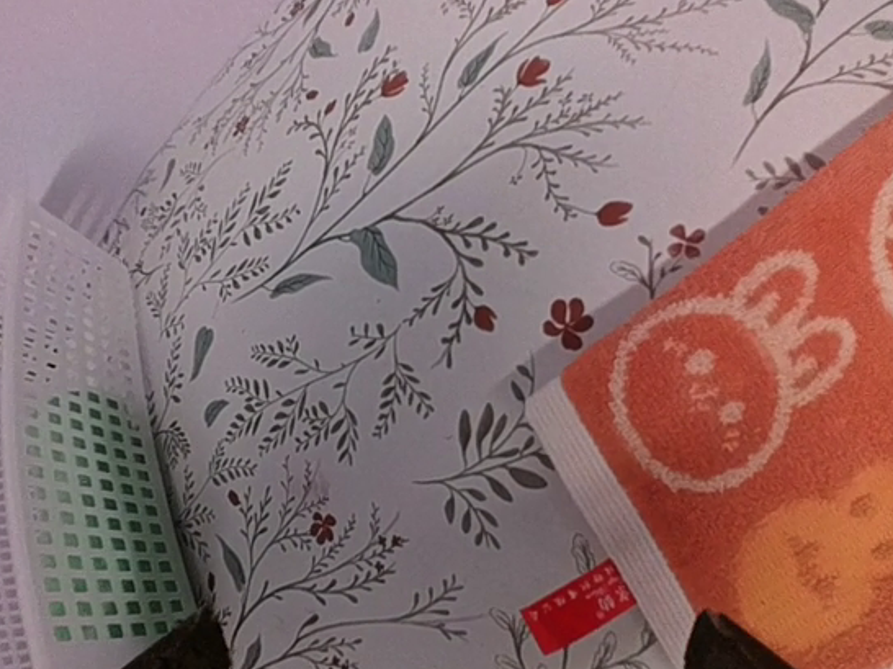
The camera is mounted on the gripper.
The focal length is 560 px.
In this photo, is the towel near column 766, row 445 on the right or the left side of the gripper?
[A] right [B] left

[A]

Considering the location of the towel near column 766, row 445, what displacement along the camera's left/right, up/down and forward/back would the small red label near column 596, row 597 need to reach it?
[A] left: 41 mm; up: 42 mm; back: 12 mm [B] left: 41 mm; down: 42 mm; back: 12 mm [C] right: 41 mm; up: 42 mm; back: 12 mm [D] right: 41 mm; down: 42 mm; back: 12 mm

[C]

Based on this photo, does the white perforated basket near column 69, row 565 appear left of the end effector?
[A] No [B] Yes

[B]

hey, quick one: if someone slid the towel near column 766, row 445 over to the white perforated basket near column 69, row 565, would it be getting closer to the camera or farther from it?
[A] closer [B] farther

[B]

